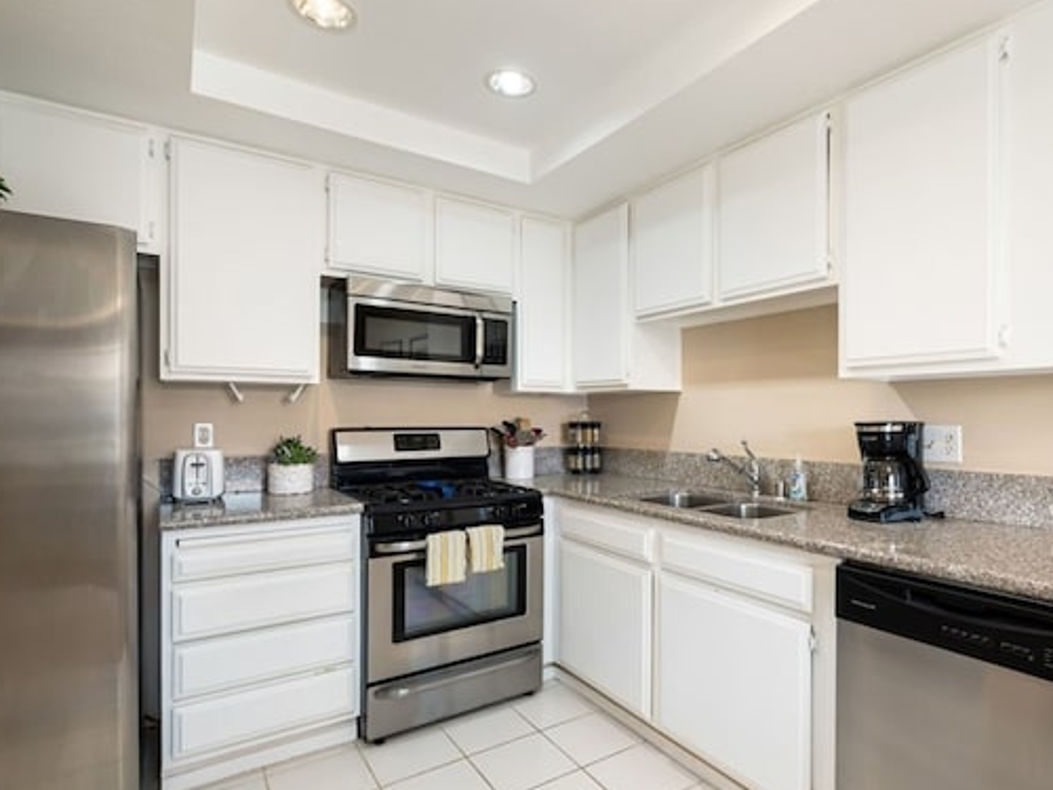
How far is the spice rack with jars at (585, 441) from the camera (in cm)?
349.2
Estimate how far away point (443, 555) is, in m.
2.410
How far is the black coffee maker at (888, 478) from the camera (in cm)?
198.1
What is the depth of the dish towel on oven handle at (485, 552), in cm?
250.8
